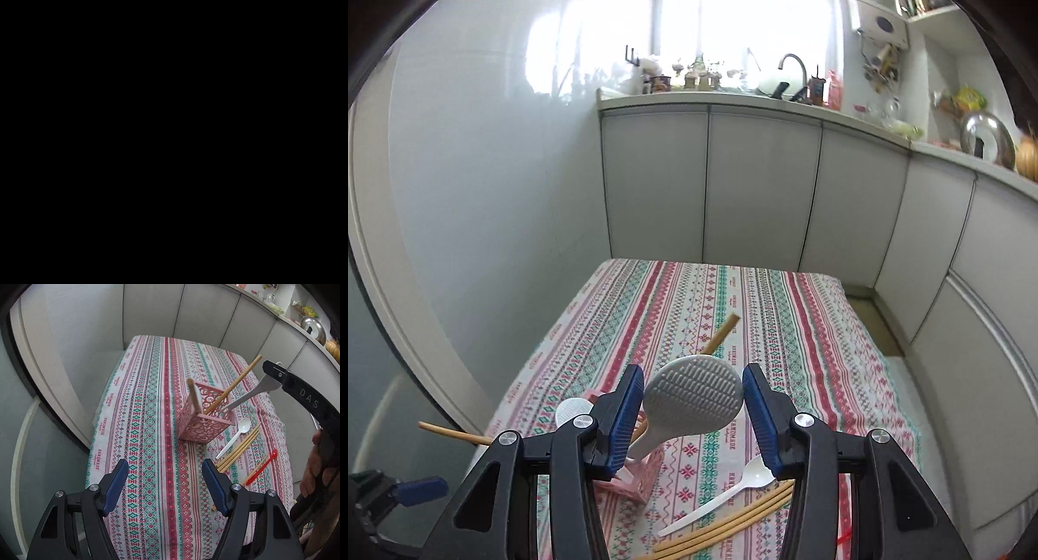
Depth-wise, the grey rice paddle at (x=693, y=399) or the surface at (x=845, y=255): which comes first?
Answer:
Of the grey rice paddle at (x=693, y=399) and the surface at (x=845, y=255), the lower depth value goes to the grey rice paddle at (x=693, y=399).
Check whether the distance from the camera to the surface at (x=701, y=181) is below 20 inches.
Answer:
no
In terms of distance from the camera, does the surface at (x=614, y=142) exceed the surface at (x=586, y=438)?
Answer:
yes
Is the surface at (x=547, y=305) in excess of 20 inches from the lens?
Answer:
yes
